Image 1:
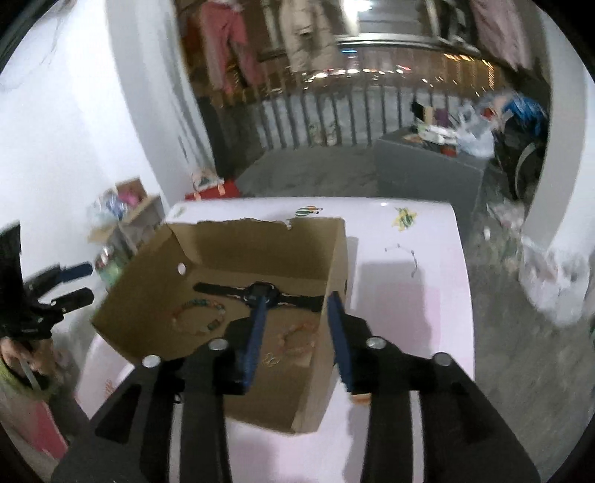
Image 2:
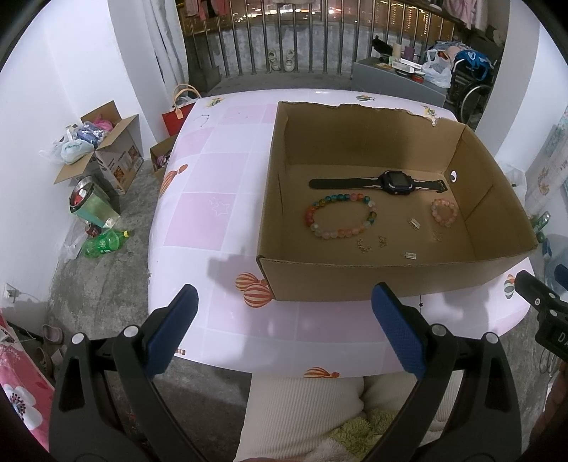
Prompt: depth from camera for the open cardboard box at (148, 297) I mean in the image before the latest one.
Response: It's about 305mm away.

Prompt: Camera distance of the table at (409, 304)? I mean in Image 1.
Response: It's about 265mm away.

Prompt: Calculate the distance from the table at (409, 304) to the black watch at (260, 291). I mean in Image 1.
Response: Just about 203mm.

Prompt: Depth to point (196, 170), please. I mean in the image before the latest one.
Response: Roughly 1274mm.

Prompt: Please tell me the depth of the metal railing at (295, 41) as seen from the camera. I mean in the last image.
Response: About 1508mm from the camera.

